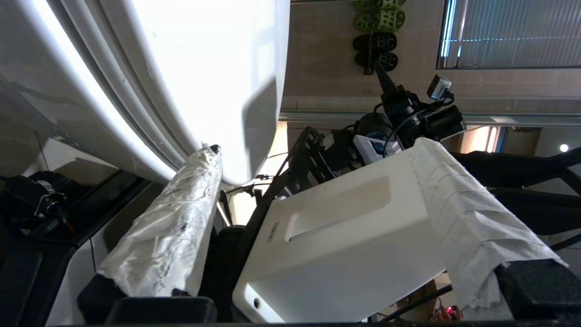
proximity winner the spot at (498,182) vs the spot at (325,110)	The spot at (498,182).
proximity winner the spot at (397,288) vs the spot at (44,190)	The spot at (397,288).
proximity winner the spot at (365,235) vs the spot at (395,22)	The spot at (365,235).
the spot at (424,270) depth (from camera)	290mm.
